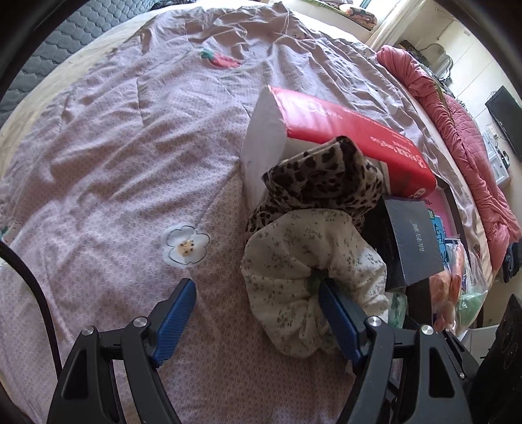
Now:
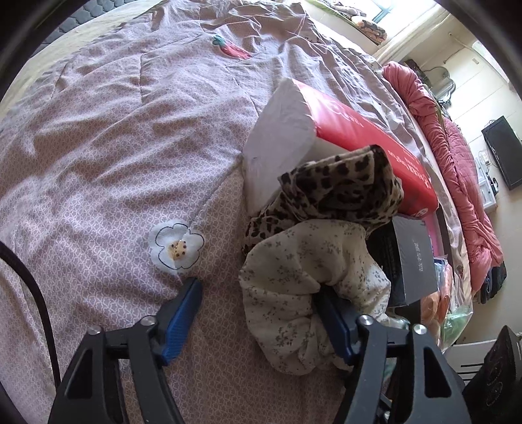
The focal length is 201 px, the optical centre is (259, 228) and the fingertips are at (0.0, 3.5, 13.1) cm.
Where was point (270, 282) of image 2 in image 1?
[267, 269]
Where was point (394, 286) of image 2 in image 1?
[393, 267]
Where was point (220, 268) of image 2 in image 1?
[227, 262]
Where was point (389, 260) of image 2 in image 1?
[386, 243]
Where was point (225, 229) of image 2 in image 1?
[228, 227]
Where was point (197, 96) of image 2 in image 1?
[192, 112]
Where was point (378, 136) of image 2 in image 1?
[361, 125]
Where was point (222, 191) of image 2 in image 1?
[223, 195]
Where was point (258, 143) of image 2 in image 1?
[250, 148]
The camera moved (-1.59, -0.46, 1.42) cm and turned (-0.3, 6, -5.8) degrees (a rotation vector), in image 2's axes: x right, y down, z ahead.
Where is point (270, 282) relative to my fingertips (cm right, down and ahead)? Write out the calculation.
In image 1: (267, 269)
Lens distortion: small
Without the rotation = (267, 269) rotated by (0.3, -6, 5.8) degrees = (242, 268)
Disparity in x = 242 - 270 = -28 px
Pixels from centre = 242 - 259 = -17 px
Depth = (focal length * move right - pixels from centre * move ahead) / disparity = (201 * (-1.59) - (-17) * 1.42) / (-28) = (-319.59 - (-24.14)) / (-28) = -295.45 / (-28) = 10.6 cm
Right of the camera ≈ 0.6 cm
Down from the camera ≈ 3.0 cm
From the fingertips = (right, down, depth) - fingertips = (0.6, 3.0, 10.6) - (0.0, 3.5, 13.1) = (0.6, -0.5, -2.5) cm
Between the fingers? maybe
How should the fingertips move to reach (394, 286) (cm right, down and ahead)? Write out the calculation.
In image 1: (393, 267)
Lens distortion: too large to triangulate
Depth by eye ≈ 11.7 cm
Right of the camera ≈ 9.8 cm
Down from the camera ≈ 4.2 cm
From the fingertips = (right, down, depth) - fingertips = (9.8, 4.2, 11.7) - (0.0, 3.5, 13.1) = (9.8, 0.7, -1.4) cm
Between the fingers? no
